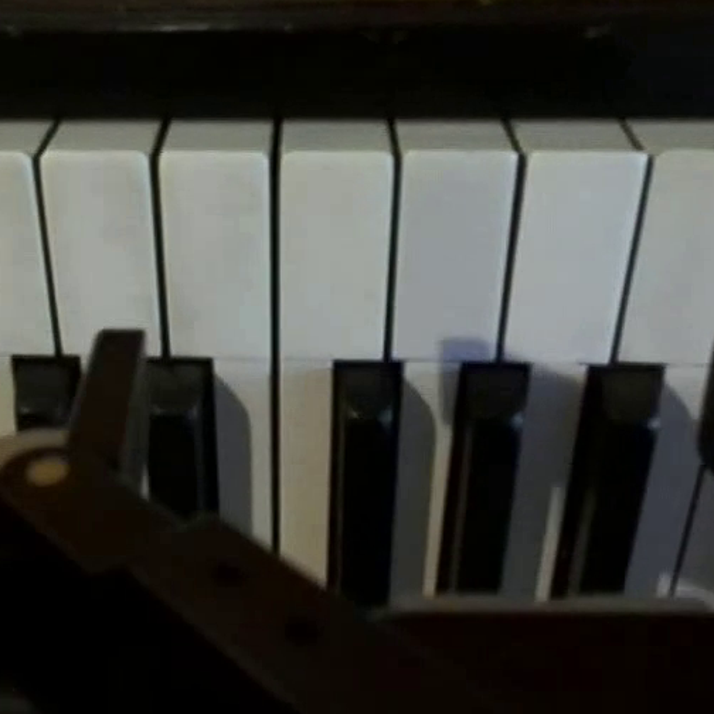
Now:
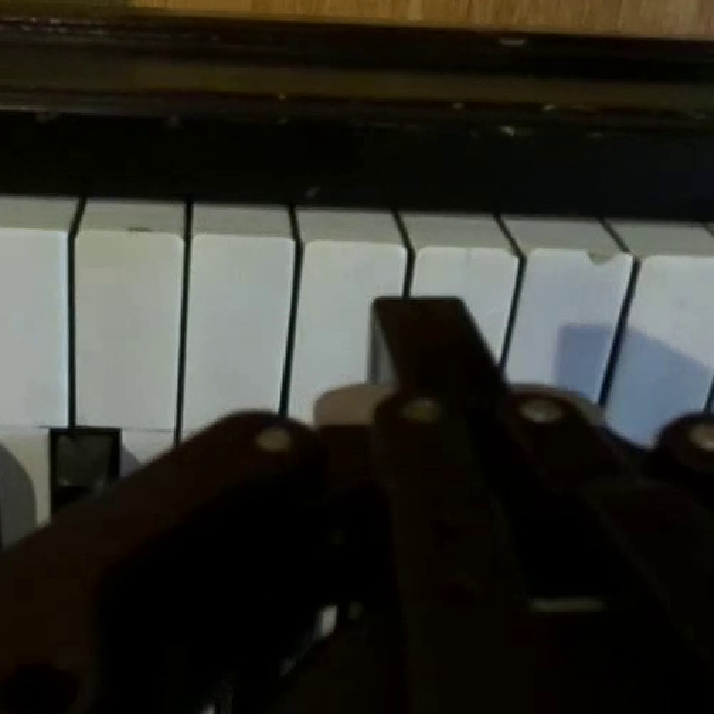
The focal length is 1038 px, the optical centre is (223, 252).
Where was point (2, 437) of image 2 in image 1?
[536, 374]
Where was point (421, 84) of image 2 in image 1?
out of view
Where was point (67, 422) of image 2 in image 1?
[608, 358]
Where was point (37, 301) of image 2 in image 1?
[600, 229]
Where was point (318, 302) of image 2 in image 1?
out of view
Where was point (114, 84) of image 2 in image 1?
out of view
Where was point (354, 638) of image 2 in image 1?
on the gripper
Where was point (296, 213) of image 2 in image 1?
out of view
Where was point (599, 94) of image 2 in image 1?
out of view
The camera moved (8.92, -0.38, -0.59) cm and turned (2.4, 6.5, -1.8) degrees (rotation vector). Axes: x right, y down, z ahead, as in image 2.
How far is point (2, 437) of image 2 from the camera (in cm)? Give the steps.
In image 1: (536, 374)
Lens distortion: small
Corrected for the turn = (536, 374) rotated by (-2.4, -6.5, 1.8) degrees = (408, 422)
Shift in x = 408 - 2 = 406 px
Pixels from centre = 408 - 223 = 185 px
Depth = (focal length * move right - pixels from centre * move ahead) / shift = (1038 * 8.92 - 185 * (-0.59)) / 406 = (9258.96 - (-109.15)) / 406 = 9368.11 / 406 = 23.1 cm
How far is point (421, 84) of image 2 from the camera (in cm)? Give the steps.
In image 1: out of view, so can't triangulate
Estimated depth ≈ 24.4 cm
